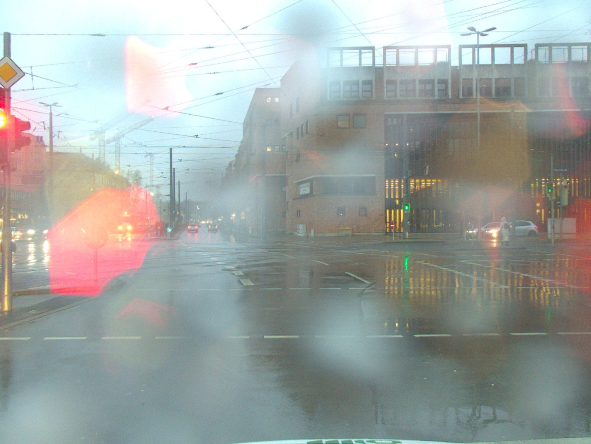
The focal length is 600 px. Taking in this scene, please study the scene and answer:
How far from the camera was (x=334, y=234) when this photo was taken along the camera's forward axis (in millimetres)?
66652

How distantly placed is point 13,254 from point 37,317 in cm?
5213

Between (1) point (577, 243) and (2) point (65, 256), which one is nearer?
(2) point (65, 256)

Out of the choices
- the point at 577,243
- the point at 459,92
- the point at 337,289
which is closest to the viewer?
the point at 337,289

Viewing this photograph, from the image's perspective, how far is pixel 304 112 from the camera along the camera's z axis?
72.0 metres

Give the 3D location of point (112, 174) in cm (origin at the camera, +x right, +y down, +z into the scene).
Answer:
(-337, -83, 1118)

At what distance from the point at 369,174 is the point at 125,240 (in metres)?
33.6

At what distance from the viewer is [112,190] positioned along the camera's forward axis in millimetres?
11285

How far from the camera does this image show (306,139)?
71360 millimetres

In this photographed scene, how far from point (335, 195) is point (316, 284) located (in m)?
9.98

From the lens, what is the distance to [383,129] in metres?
66.1

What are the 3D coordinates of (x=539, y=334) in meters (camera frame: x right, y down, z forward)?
(3.42, 1.50, 8.24)

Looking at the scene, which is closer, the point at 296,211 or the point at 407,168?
the point at 407,168

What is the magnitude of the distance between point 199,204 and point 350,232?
17.1 m

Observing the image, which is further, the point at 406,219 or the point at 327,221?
the point at 327,221

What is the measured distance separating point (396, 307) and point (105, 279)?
26.6 ft

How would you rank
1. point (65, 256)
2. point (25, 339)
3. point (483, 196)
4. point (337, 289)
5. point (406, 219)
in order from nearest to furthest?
point (25, 339) → point (65, 256) → point (337, 289) → point (483, 196) → point (406, 219)

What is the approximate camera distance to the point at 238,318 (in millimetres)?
9386

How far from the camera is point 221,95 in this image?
21.3m

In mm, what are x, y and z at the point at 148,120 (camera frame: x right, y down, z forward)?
(-2735, -1799, 11228)

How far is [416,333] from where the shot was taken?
8194 mm

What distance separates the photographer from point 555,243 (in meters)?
36.0

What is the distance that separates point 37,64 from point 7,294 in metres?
5.37
